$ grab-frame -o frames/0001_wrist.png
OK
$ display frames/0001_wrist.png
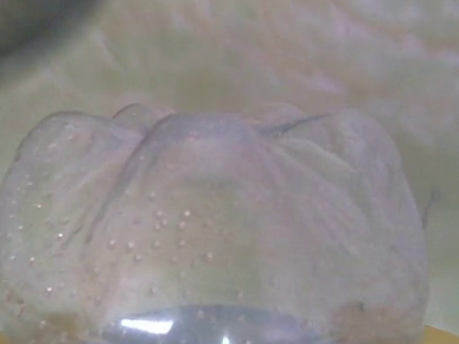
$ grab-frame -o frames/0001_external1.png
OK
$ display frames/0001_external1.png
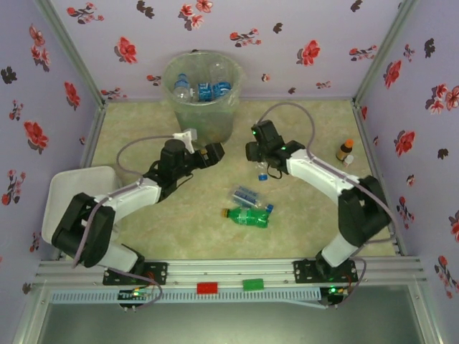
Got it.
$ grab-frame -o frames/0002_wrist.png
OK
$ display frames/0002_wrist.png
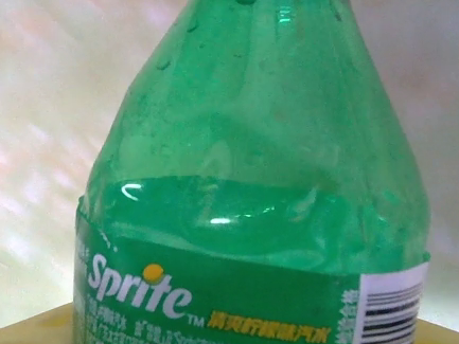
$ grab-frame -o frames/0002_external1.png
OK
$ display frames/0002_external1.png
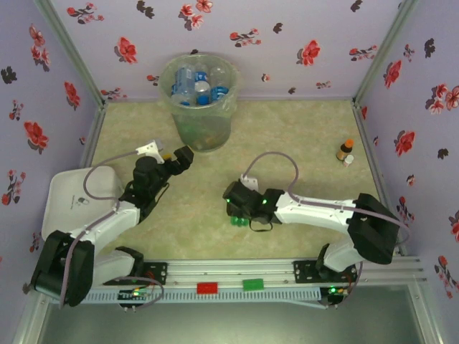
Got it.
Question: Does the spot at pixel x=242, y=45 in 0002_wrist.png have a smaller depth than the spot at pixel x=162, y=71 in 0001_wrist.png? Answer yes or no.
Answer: yes

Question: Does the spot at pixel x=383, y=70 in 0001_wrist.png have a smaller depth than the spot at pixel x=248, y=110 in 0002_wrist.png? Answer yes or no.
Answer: no

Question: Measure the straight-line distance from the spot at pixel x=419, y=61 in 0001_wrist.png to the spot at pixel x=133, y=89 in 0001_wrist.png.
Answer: 15.5 cm

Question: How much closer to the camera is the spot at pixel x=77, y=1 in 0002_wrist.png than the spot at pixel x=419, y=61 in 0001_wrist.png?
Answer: 7.6 cm

